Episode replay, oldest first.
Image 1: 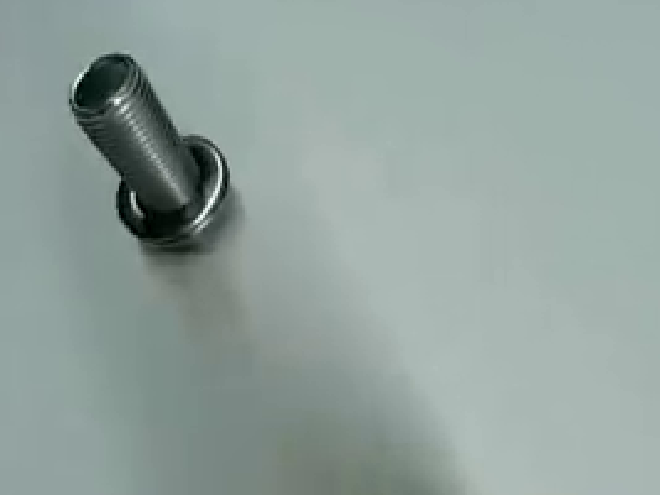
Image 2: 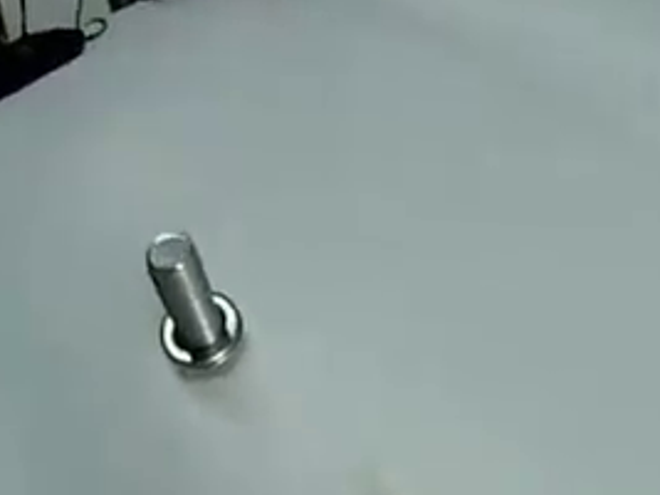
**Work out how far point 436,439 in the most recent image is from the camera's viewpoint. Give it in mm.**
It's about 198 mm away.

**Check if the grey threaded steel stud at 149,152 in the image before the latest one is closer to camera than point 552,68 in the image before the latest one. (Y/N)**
Y

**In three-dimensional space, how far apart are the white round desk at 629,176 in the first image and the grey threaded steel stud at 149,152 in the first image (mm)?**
155 mm or so.

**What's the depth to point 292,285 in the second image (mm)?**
I'd estimate 251 mm.

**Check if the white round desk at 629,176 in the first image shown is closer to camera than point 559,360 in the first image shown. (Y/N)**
N

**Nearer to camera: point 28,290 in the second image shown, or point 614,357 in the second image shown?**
Point 614,357 in the second image shown is closest.

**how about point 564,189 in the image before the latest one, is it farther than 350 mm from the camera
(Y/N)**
N

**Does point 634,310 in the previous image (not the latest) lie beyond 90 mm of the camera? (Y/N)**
Y

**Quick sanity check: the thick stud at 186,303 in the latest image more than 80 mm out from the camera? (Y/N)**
Y

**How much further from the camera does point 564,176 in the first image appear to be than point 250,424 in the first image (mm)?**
Close to 23 mm.

